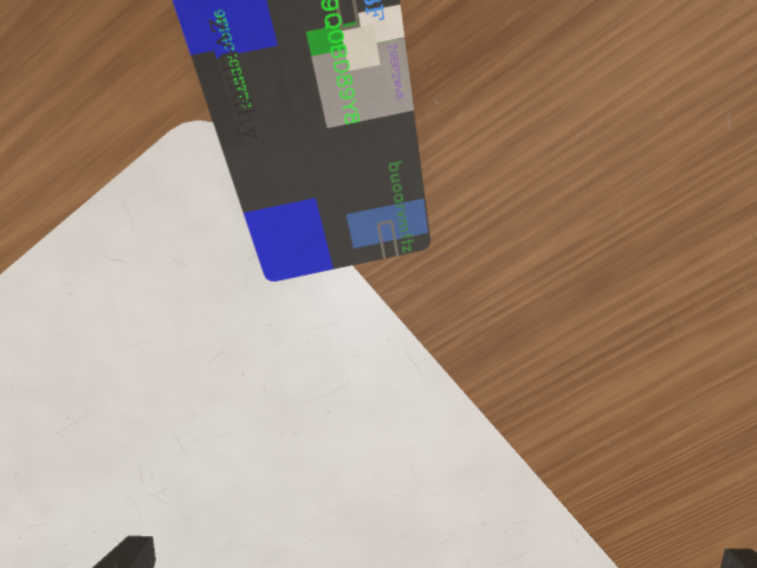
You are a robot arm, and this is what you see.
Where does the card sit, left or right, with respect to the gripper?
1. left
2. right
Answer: 1.
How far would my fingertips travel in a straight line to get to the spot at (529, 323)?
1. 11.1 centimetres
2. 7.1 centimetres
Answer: 1.
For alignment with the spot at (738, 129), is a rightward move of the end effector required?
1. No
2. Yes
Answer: 2.
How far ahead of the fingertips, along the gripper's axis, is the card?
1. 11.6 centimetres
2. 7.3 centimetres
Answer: 2.
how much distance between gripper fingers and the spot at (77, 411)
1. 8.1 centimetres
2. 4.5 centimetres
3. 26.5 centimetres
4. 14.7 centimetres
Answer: 4.
